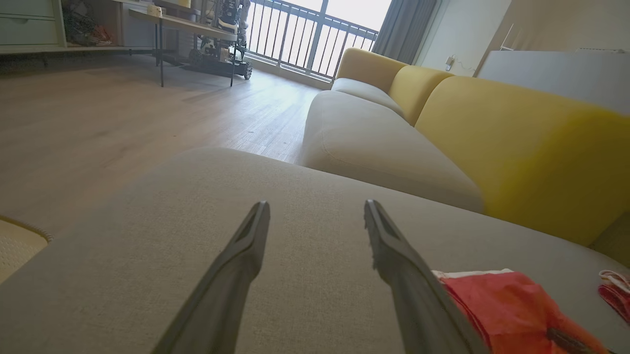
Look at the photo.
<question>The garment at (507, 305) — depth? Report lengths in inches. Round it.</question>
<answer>About 9 inches from the camera.</answer>
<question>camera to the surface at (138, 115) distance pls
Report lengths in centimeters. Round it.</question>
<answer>129 centimeters, roughly.</answer>
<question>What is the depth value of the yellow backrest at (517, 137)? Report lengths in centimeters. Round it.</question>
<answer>Approximately 72 centimeters.</answer>
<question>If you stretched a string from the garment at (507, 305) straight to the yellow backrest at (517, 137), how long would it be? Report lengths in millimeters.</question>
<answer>Approximately 706 millimeters.</answer>
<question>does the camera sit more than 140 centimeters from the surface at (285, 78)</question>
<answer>Yes.</answer>
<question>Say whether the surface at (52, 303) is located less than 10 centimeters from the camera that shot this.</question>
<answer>No.</answer>
